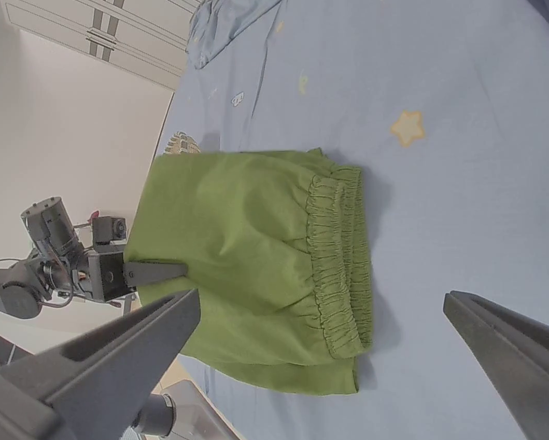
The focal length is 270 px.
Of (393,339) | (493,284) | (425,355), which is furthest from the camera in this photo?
(393,339)

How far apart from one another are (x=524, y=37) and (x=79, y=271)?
0.512 m

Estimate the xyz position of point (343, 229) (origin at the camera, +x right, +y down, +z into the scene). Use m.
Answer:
(0.065, 0.010, 0.252)

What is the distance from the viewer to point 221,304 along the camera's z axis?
0.855ft

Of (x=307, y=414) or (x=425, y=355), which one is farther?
(x=307, y=414)

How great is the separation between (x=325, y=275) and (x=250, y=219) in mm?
88

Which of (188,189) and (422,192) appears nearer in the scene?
(422,192)

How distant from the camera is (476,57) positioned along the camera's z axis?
17.5 cm

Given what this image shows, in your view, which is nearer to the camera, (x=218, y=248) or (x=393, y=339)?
(x=393, y=339)

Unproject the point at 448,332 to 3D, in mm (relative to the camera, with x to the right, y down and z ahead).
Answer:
(133, 96, 183)

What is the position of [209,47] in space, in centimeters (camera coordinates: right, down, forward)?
(-25.9, -61.1, 85.2)

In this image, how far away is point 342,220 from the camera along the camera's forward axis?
0.251m

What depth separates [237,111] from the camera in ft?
1.859

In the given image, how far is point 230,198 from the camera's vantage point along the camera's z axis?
28.1cm

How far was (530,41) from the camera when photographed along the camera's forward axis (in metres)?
0.132

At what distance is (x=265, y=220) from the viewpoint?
0.861 feet

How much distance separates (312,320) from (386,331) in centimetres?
6.8

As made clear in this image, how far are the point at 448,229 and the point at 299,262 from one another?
5.23 inches

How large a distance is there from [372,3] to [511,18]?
0.697 feet

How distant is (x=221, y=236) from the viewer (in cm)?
28.5

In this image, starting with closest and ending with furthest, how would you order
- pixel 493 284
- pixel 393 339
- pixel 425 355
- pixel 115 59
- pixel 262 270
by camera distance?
pixel 493 284
pixel 425 355
pixel 393 339
pixel 262 270
pixel 115 59

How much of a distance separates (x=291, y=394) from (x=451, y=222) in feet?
0.889

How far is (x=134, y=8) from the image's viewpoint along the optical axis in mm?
1250
